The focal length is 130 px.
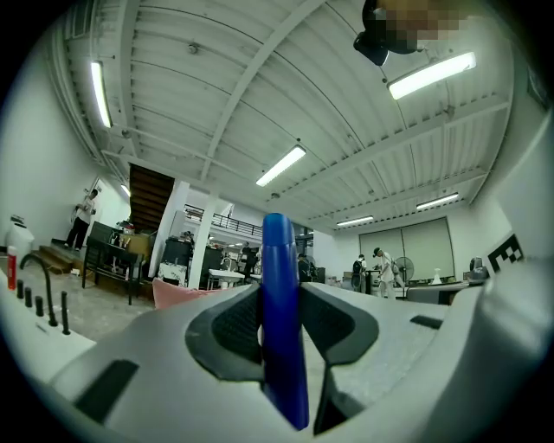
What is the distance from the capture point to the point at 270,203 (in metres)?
3.992

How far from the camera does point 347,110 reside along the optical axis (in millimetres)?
1273

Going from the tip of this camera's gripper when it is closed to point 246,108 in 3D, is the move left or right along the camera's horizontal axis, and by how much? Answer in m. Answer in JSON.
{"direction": "left", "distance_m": 0.440}

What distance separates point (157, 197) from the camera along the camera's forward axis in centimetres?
293.4

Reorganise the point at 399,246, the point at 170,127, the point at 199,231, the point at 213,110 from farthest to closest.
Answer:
the point at 399,246
the point at 199,231
the point at 170,127
the point at 213,110

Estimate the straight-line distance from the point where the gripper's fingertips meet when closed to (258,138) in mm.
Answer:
2269

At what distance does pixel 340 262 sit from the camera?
477.8cm

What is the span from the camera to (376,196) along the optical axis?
2948mm

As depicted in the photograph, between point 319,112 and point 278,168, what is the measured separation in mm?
1029

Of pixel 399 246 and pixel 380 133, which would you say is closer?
pixel 380 133

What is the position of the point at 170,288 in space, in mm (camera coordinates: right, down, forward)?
(-750, 487, 698)

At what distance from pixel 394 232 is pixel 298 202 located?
364.7cm

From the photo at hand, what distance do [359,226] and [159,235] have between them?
20.172ft

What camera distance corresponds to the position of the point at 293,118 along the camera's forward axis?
153.1cm

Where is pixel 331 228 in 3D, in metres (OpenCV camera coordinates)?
(2.149, 0.403, 5.132)

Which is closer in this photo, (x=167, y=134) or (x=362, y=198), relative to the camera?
(x=167, y=134)

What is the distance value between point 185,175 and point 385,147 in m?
3.922

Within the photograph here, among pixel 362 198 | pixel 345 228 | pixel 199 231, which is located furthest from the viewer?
pixel 345 228

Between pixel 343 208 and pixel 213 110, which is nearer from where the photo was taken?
pixel 213 110

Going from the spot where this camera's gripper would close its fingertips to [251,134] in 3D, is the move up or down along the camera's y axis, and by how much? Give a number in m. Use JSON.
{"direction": "up", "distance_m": 1.388}

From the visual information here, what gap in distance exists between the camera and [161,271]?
1.655 meters

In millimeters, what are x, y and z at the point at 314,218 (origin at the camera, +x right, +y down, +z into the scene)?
(1300, -20, 4614)

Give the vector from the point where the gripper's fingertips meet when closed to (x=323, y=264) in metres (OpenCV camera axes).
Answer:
(1.900, 1.883, 5.148)

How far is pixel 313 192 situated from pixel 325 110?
202.7 cm

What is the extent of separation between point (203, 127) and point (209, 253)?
2624 mm

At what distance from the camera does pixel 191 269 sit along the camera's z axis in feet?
7.576

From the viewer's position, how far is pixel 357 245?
447.3 cm
